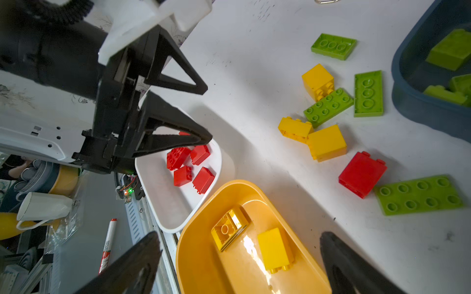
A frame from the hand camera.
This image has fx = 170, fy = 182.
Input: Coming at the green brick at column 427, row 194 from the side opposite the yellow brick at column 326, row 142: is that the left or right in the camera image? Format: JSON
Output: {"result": "right"}
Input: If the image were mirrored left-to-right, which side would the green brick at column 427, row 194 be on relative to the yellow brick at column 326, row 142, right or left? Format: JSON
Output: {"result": "left"}
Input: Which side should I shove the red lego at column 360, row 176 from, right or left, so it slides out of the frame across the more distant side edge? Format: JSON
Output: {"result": "right"}
